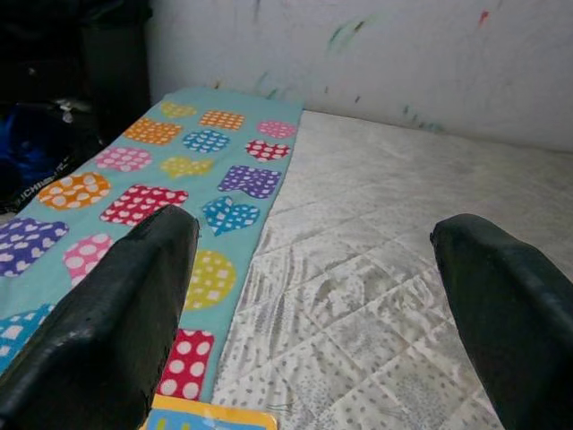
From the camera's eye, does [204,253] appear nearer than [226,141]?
Yes

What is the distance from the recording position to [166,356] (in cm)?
8.2

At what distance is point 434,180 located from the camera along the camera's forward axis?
3.384 feet

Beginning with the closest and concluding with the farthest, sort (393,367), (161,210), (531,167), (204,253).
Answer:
(161,210), (393,367), (204,253), (531,167)

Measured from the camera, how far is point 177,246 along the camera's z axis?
8.5cm

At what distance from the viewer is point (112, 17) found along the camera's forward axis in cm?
96.9

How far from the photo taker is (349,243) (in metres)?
0.745

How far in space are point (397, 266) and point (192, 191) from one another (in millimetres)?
459

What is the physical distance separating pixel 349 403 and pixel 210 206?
46.6 cm

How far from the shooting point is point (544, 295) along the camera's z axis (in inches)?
2.49

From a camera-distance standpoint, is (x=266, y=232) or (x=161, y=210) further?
(x=266, y=232)

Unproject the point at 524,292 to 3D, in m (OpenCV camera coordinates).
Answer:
(0.043, 0.015, 0.066)

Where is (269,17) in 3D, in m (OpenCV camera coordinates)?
(-0.061, -0.659, 1.239)

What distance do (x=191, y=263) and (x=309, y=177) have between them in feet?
2.809

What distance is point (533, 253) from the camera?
73 millimetres

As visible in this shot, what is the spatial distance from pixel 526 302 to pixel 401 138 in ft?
4.177

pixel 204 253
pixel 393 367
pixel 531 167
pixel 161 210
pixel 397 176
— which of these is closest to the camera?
pixel 161 210

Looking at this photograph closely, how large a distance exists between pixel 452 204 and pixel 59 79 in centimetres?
113.6

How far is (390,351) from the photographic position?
0.544 meters

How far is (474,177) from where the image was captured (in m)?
1.079

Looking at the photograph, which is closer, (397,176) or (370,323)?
(370,323)

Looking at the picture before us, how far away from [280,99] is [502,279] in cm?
137.7

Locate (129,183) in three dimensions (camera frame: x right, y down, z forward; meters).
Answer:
(-0.346, -0.063, 0.802)
